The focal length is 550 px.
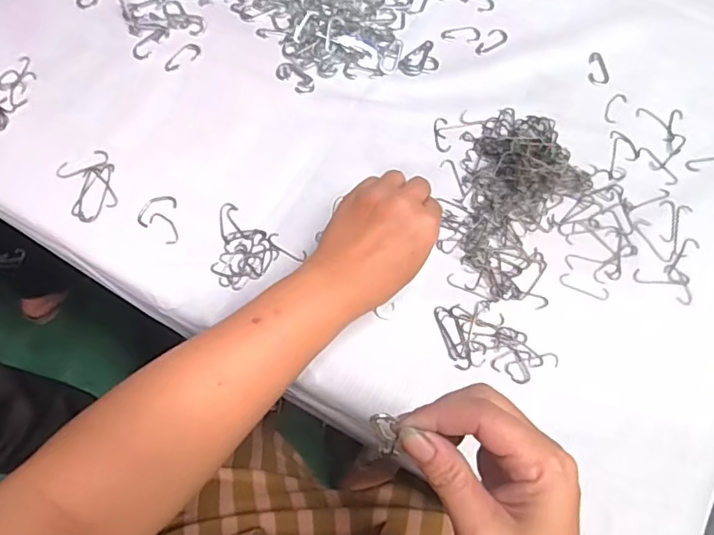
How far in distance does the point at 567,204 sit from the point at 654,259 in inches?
3.17

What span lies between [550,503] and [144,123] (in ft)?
1.427

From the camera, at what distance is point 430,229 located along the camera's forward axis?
14.47 inches

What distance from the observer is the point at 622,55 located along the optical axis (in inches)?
20.05

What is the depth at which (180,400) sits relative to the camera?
307mm

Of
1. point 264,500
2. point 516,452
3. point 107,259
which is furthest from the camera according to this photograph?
point 264,500

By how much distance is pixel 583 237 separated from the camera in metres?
0.450

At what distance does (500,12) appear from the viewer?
0.528 m

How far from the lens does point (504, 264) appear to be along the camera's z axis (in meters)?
0.441

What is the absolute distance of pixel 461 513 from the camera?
24.4cm

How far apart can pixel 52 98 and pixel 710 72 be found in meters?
0.609

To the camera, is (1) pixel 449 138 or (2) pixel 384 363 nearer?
(2) pixel 384 363

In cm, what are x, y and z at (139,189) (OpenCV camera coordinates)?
(-18.4, -6.6, 46.3)

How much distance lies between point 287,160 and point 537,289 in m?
0.233

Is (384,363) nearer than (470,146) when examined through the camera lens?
Yes

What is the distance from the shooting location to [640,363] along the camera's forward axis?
0.414m

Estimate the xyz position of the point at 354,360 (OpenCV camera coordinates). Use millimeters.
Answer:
(-2, 70, 417)

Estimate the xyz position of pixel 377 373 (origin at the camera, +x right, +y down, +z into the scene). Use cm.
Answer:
(1.6, 8.0, 41.3)

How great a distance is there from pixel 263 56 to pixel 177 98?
8.7cm

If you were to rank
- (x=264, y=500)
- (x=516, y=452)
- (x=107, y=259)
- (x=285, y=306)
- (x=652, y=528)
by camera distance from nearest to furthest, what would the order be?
(x=516, y=452) < (x=285, y=306) < (x=652, y=528) < (x=107, y=259) < (x=264, y=500)

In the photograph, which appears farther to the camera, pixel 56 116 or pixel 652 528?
pixel 56 116

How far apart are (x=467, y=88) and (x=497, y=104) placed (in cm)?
3.1

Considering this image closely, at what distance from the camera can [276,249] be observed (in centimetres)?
44.6
